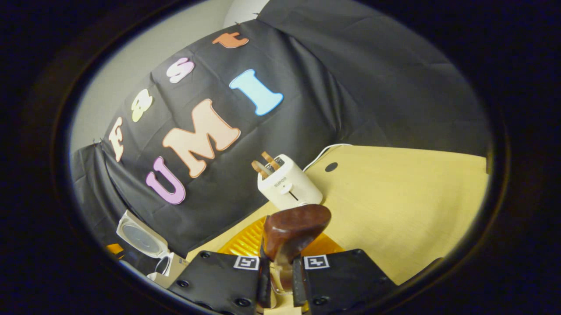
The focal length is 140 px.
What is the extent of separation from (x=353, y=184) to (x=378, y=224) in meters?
0.177

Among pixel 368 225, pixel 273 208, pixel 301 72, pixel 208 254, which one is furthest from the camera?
pixel 301 72

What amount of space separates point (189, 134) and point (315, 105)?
681 mm

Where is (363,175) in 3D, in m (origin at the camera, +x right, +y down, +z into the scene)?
(0.250, 0.049, 0.371)

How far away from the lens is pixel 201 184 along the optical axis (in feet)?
2.174

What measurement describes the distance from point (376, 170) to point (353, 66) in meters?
0.672

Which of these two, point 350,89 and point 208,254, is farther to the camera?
point 350,89

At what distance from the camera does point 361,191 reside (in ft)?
1.068

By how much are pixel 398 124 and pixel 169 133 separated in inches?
50.50

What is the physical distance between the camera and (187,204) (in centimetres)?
65.9

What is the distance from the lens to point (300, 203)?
1.159ft

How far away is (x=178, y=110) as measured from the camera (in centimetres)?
58.0

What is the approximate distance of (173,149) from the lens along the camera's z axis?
600mm

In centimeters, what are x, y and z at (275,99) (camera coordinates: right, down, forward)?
(-2.7, -35.8, 65.1)

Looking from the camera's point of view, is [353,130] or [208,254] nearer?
[208,254]

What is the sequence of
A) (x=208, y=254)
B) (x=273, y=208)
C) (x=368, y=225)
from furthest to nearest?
1. (x=273, y=208)
2. (x=368, y=225)
3. (x=208, y=254)

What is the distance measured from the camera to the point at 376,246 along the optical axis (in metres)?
0.167

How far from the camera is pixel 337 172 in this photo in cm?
48.3

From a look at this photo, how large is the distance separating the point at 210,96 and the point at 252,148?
0.415 m

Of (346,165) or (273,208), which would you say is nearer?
(346,165)

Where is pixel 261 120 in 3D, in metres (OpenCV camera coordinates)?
(-0.098, -0.226, 0.669)

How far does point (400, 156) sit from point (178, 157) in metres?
0.966

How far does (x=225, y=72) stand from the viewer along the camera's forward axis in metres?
0.620
